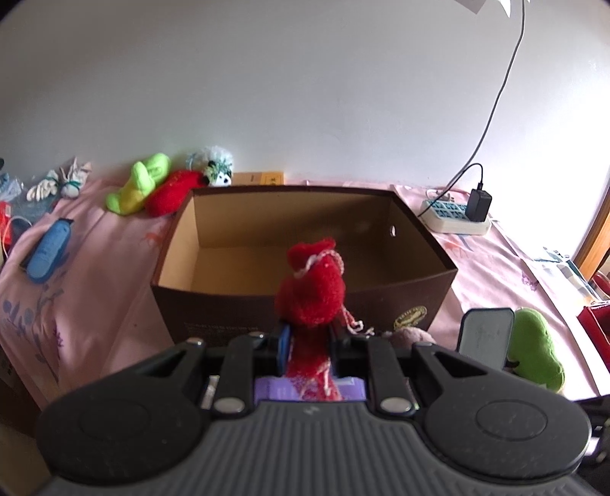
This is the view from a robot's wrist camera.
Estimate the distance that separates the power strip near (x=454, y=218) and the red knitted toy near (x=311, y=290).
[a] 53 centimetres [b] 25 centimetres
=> [a]
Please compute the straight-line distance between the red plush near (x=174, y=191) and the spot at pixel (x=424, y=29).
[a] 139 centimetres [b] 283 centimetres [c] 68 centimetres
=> [c]
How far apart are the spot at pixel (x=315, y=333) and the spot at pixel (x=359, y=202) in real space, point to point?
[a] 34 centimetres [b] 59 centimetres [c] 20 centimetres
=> [a]
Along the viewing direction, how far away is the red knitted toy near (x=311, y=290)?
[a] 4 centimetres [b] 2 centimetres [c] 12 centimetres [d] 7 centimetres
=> [c]
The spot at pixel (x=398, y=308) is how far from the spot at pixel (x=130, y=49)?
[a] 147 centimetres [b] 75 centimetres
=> [b]
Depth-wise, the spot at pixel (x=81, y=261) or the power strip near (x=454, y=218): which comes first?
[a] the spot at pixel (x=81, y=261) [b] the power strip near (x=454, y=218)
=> [a]
